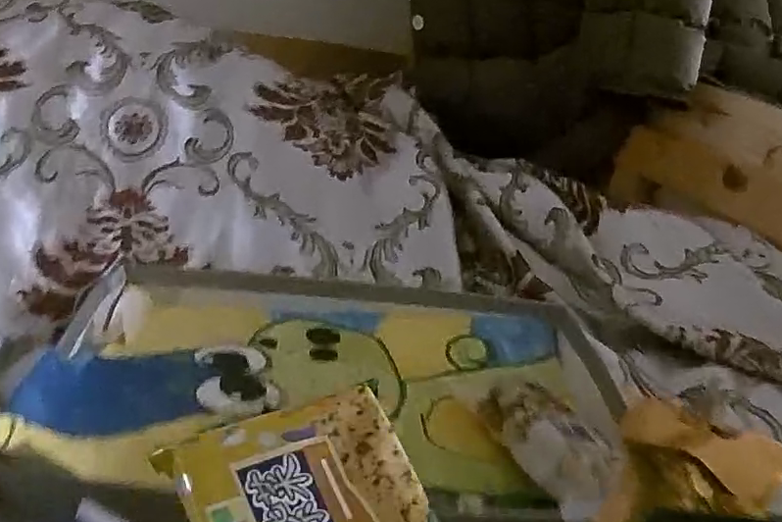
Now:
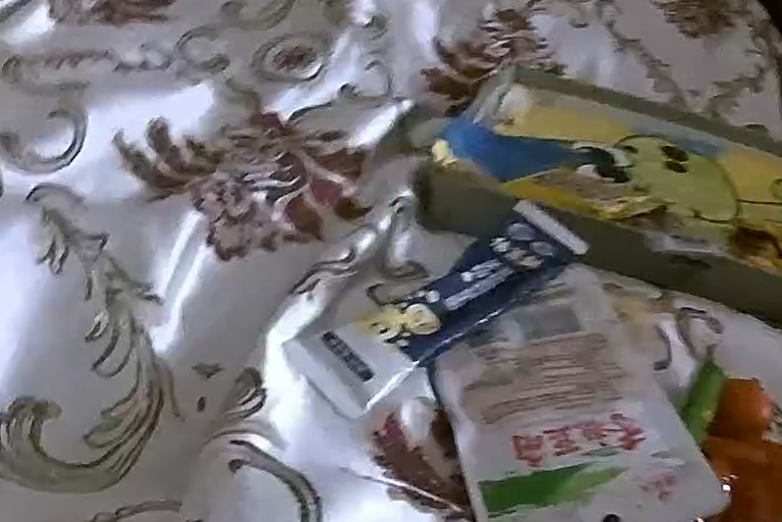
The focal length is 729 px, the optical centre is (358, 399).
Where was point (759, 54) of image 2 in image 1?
[427, 179]
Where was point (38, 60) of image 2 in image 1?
out of view
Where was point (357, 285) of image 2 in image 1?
out of view
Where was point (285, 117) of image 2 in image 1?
out of view
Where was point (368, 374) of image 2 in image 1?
out of view
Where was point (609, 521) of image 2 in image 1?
out of view
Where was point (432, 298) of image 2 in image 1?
out of view
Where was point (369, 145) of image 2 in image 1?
out of view
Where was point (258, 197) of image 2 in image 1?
out of view
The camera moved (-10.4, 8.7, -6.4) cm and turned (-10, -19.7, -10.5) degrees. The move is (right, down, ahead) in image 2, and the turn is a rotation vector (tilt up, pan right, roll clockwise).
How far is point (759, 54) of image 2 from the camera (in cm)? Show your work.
Same point in image 1: (427, 179)
Lens distortion: too large to triangulate
Depth ≈ 67.0 cm
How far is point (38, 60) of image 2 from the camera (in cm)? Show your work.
Same point in image 1: out of view, so can't triangulate
Depth ≈ 40.0 cm
